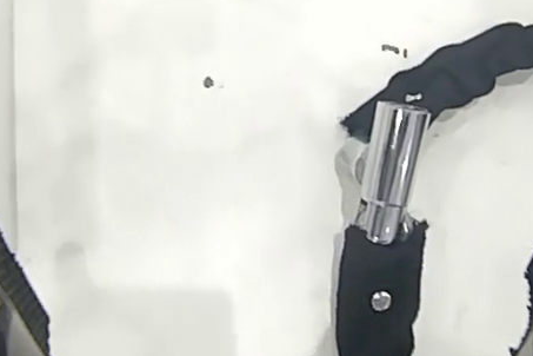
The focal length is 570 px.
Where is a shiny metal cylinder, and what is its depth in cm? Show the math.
Location: (390, 159)
Endpoints: (371, 239), (403, 105)
Span in pixels = √((403 − 371)² + (239 − 105)²) = 138 px
True span ≈ 4.8 cm
Distance from the camera = focal length × true span / span in pixels = 570 × 4.8 / 138 = 19.8 cm
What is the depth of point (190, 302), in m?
0.211
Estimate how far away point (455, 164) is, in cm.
23.7
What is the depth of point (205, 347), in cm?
20.7
